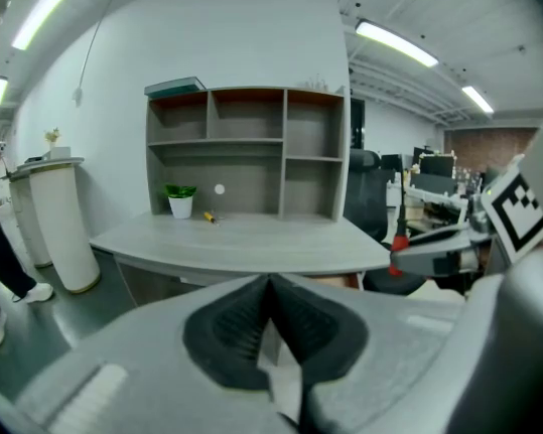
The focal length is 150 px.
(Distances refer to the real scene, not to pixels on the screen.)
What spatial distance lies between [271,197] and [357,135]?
3358mm

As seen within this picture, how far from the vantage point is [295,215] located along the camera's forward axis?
721 millimetres

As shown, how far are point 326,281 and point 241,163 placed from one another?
0.594 m

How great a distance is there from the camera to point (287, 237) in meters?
0.516

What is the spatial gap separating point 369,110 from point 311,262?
389.1cm

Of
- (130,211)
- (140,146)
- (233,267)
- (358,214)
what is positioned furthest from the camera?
(358,214)

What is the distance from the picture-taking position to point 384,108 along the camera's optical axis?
254.0cm

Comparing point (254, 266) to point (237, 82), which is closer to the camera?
point (254, 266)

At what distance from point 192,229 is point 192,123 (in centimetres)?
50.6

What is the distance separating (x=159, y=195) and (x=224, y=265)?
566mm

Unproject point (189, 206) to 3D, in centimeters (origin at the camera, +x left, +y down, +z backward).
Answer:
(36.1, -4.0, -61.9)

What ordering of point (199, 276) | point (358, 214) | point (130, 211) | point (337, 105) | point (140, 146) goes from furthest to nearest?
point (358, 214) → point (130, 211) → point (140, 146) → point (337, 105) → point (199, 276)

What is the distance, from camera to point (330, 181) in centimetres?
69.5

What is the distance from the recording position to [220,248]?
16.64 inches

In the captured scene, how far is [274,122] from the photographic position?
0.612 meters

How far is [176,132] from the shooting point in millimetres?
598

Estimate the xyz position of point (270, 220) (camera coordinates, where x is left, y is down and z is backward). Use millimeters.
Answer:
(4, 13, -660)

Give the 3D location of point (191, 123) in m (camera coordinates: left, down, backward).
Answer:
(0.381, -0.446, -0.590)

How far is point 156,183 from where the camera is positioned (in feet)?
1.996

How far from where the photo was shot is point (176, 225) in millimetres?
542

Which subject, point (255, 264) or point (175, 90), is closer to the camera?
point (255, 264)

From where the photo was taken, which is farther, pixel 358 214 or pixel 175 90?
pixel 358 214

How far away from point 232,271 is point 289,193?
0.489 metres
